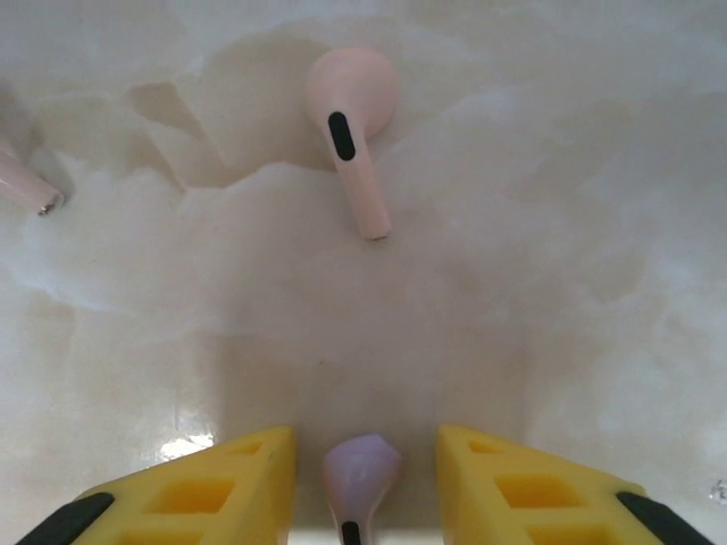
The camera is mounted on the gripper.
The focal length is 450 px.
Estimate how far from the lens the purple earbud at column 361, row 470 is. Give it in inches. approximately 3.4 in
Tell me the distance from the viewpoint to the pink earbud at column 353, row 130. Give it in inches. approximately 2.9 in
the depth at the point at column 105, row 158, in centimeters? approximately 8.5 cm
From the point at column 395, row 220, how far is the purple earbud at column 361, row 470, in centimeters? approximately 4.9 cm
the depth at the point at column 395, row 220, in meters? approximately 0.087 m
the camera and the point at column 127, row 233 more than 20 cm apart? no
